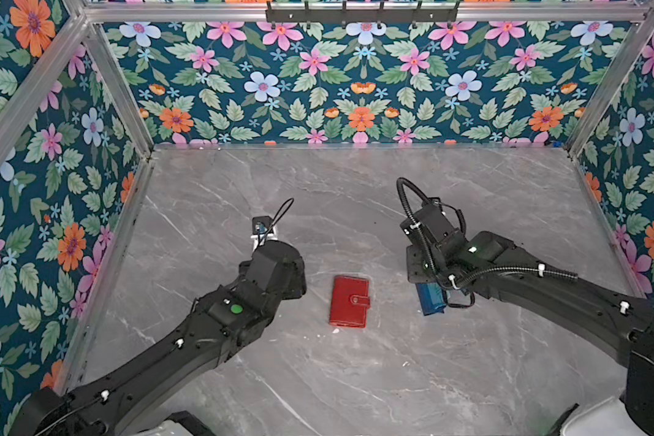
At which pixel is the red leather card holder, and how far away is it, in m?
(349, 297), 0.932 m
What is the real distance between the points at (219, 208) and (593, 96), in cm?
97.9
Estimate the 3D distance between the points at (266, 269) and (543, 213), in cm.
76.9
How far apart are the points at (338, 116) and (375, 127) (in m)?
0.107
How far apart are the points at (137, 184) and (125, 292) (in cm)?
35.8
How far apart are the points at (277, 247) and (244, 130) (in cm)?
64.4
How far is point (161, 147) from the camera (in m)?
1.263
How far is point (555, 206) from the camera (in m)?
1.108
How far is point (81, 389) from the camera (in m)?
0.453
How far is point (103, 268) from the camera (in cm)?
105.9
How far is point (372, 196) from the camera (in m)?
1.135
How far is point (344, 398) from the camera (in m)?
0.835
